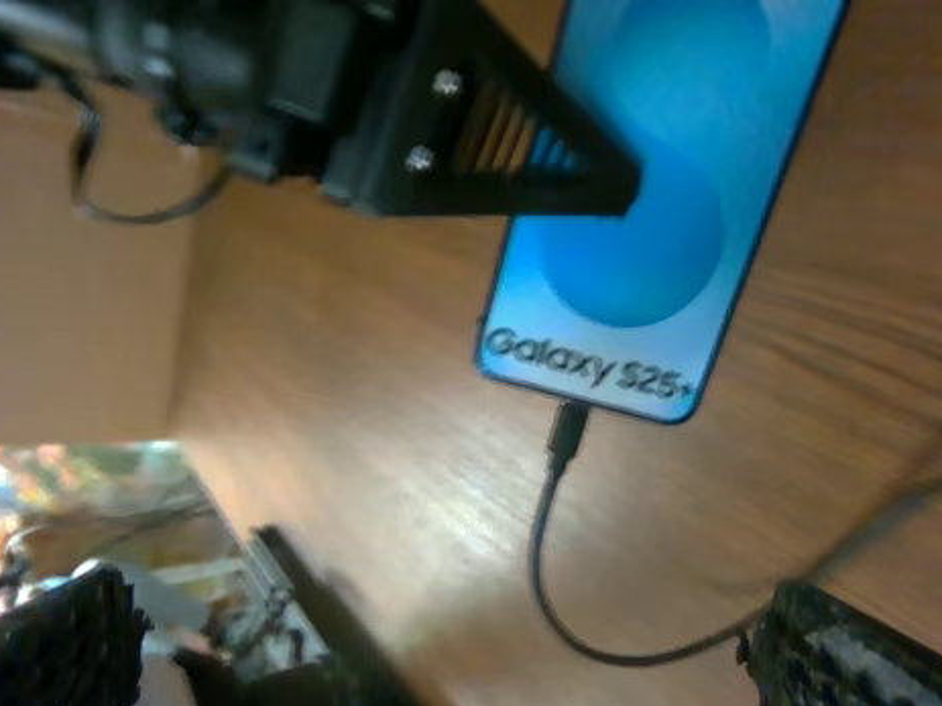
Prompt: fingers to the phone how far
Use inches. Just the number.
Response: 6.7

